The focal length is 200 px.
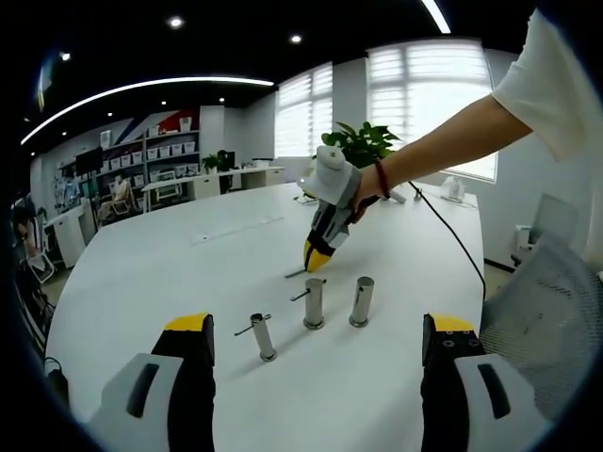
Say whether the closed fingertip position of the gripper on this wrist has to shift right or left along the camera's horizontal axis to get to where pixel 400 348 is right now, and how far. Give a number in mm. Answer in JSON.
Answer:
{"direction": "right", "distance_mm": 94}

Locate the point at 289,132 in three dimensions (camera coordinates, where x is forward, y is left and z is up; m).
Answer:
(3.777, 0.527, 2.031)

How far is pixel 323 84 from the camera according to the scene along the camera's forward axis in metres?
2.836

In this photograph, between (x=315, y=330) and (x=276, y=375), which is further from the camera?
(x=315, y=330)

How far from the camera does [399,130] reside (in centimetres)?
217.5

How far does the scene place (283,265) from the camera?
36.1cm

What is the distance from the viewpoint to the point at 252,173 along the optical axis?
140.61 inches

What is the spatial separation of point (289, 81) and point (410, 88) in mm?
2756

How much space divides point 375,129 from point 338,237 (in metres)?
0.671

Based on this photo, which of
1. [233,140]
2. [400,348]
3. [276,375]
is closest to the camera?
[276,375]

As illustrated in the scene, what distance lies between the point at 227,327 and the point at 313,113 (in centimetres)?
374.0

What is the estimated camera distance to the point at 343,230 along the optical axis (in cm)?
29.2

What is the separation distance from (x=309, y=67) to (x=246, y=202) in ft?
11.995

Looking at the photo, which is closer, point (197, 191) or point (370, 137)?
point (370, 137)

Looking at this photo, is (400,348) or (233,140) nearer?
(400,348)

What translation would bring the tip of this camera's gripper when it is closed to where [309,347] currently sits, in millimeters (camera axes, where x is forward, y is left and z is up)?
(78, 10, -73)

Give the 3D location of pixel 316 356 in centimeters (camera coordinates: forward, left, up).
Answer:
(18.2, -0.1, -13.5)

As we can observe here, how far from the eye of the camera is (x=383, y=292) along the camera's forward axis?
11.22 inches

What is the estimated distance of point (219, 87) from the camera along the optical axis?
3.686 meters

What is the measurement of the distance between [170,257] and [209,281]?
163mm

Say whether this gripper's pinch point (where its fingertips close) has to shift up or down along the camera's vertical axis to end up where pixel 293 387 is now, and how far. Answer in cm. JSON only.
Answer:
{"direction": "down", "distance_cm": 9.1}

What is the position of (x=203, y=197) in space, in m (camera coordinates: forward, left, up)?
(2.528, 1.616, 0.472)

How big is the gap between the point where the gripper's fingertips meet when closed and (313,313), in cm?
10.8

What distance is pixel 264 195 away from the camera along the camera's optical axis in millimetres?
988

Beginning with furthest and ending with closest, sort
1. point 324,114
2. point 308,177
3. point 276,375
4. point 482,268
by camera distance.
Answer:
1. point 324,114
2. point 482,268
3. point 308,177
4. point 276,375

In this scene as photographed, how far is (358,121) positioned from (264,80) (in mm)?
2481

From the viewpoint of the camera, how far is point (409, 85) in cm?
184.1
